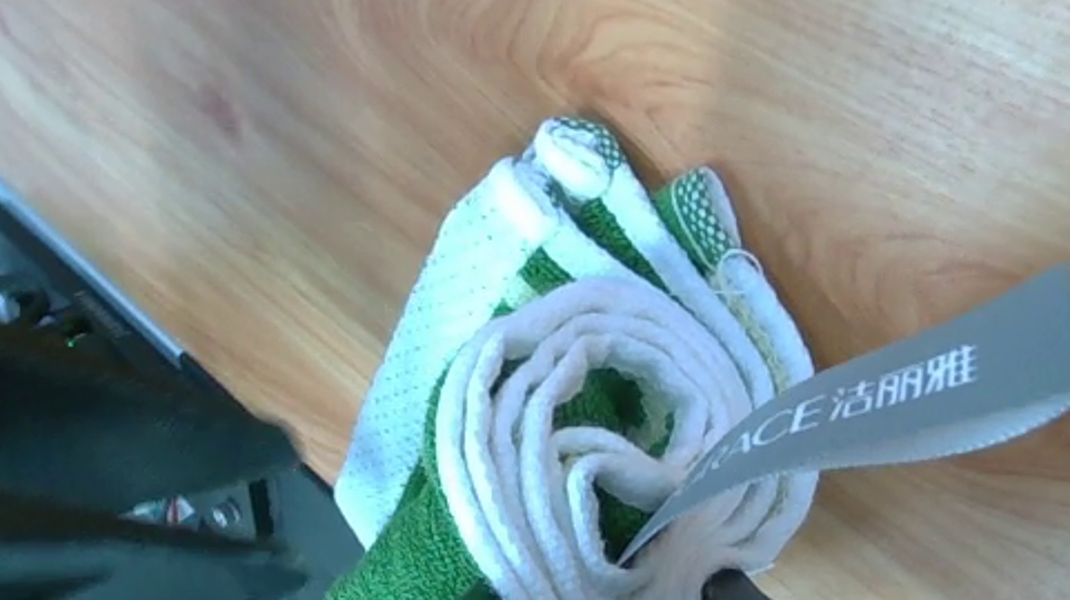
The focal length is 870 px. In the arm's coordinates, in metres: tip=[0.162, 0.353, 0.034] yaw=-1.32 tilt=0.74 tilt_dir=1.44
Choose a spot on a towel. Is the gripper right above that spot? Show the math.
Towel: at (592, 330)
Going straight down, the gripper lands at: (697, 486)
Gap right in the picture ≈ -0.001 m
Gap up in the picture ≈ 0.045 m
Picture right, in the arm's axes = (cos(yaw), sin(yaw)) = (cos(-1.32), sin(-1.32)) = (0.248, -0.969)
Picture up, in the arm's axes = (-sin(yaw), cos(yaw)) = (0.969, 0.248)
Move = gap right × picture right + gap up × picture up = -0.001 × (0.248, -0.969) + 0.045 × (0.969, 0.248) = (0.043, 0.012) m
New position = tip + move = (0.162, 0.353) + (0.043, 0.012) = (0.205, 0.365) m
Length of the move = √(0.043² + 0.012²) = 0.045 m
Lined up (within 0.02 m)? 0.045 ≥ 0.02, so no
